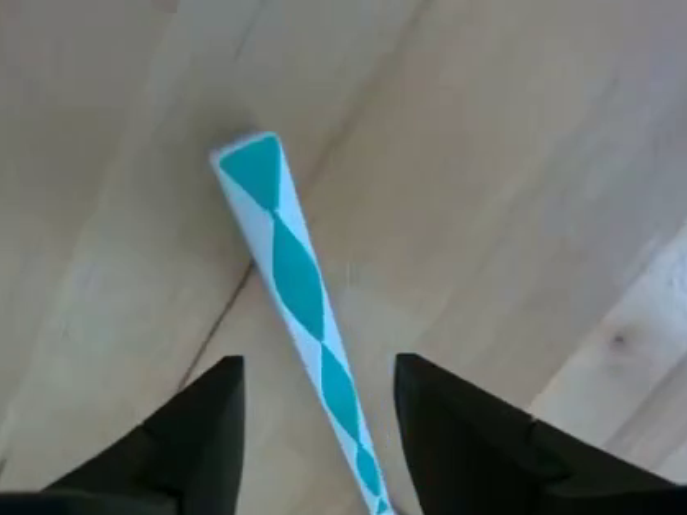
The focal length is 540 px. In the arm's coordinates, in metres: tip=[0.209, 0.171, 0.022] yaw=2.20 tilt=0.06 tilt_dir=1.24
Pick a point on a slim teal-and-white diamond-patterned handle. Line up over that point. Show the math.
Slim teal-and-white diamond-patterned handle: at (299, 304)
Where the gripper would land: (321, 330)
Error right in the image: about -0.006 m
Error up in the image: about 0.008 m
Image right, in the arm's axes = (cos(yaw), sin(yaw)) = (cos(2.20), sin(2.20)) = (-0.589, 0.808)
Image up, in the arm's axes = (-sin(yaw), cos(yaw)) = (-0.808, -0.589)
Move = error right * image right + error up * image up = -0.006 * (-0.589, 0.808) + 0.008 * (-0.808, -0.589) = (-0.003, -0.010) m
Target = tip + move = (0.209, 0.171) + (-0.003, -0.010) = (0.206, 0.161) m
Distance to move = sqrt((-0.003)^2 + (-0.010)^2) = 0.010 m
Lined up to begin with (within 0.02 m)? 0.010 < 0.02, so yes
